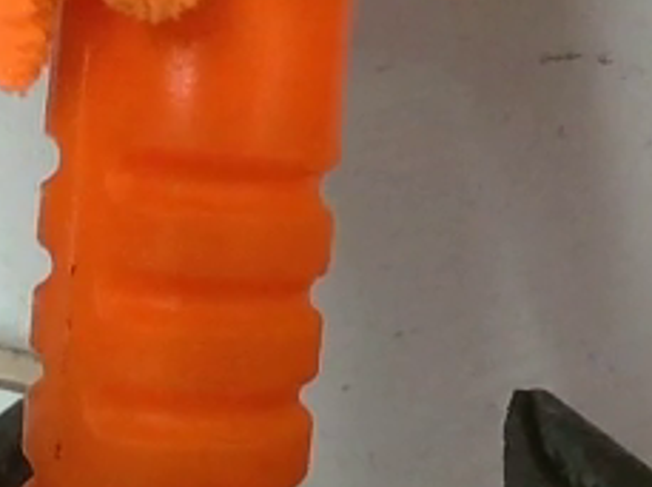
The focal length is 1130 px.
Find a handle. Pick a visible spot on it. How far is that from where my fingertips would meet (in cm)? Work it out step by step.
Where the fingertips would meet: pixel (303, 406), depth ≈ 14.9 cm
Handle: pixel (163, 437), depth ≈ 9.6 cm
Forward = object depth - fingertip depth = 9.6 - 14.9 = -5.3 cm
Right of the fingertips ≈ -1.1 cm
Down from the fingertips ≈ -0.4 cm
Straight-line distance = √(forward² + right² + down²) = √((-5.3)² + (-1.1)² + (-0.4)²) = 5.4 cm
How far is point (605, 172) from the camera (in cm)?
25.8
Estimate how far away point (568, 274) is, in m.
0.254
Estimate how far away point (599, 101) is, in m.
0.259
